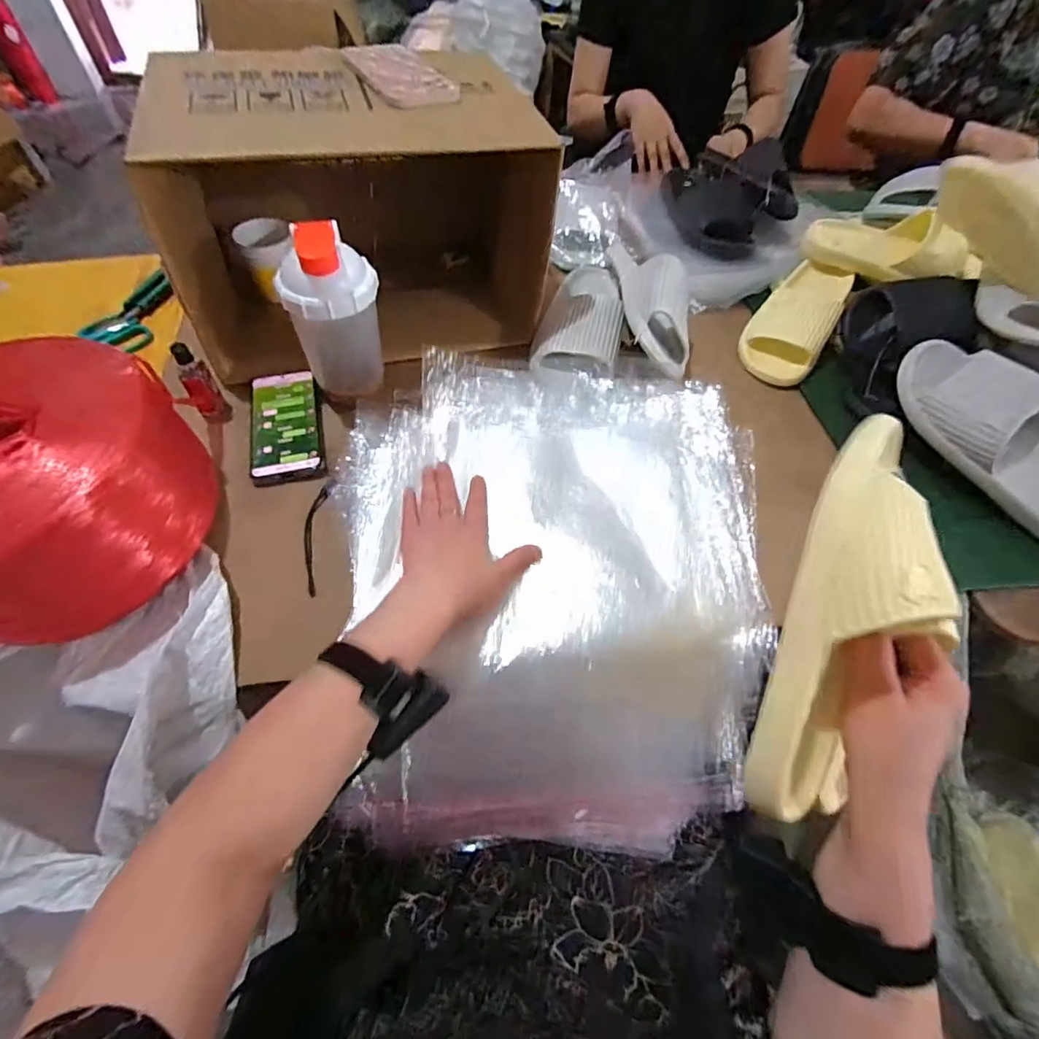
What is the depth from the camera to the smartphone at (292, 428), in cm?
59.4
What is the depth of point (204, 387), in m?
0.55
